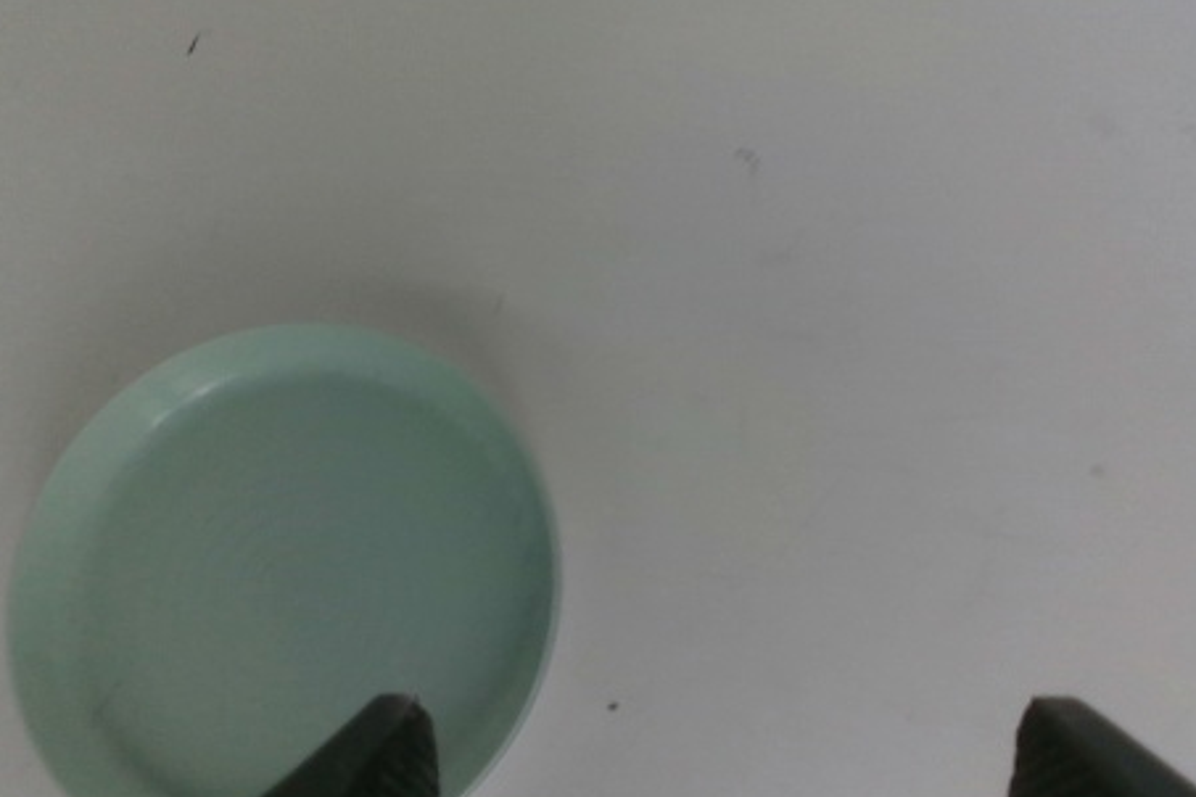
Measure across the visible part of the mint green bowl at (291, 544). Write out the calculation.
Real size ≈ 20.0 cm
Opposite edges: (10, 635), (551, 525)
Size in pixels = sqrt((551 - 10)^2 + (635 - 525)^2) = 552 px
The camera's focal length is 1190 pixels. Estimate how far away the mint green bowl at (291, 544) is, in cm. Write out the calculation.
Distance from the camera = focal length * real size / size in pixels = 1190 * 20.0 / 552 = 43.1 cm
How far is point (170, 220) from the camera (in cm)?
47.0
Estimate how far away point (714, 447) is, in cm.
43.6
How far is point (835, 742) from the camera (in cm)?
41.1
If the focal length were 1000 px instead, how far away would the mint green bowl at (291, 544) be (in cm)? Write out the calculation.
Distance from the camera = focal length * real size / size in pixels = 1000 * 20.0 / 552 = 36.2 cm
